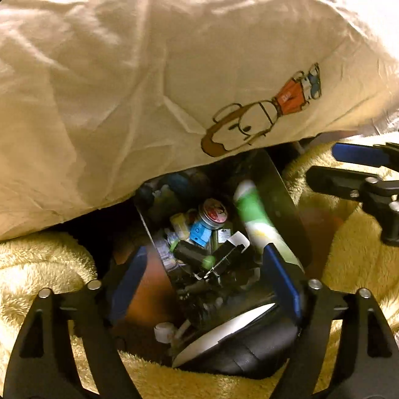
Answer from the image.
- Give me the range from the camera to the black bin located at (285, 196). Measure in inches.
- About 10.2 inches
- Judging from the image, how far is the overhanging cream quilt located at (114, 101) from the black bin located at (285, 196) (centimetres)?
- About 25.5 centimetres
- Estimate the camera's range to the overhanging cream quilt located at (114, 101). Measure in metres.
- About 0.072 metres
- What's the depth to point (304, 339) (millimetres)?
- About 44 millimetres
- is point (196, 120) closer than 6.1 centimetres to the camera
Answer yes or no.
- No
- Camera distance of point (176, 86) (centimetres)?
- About 8.1 centimetres
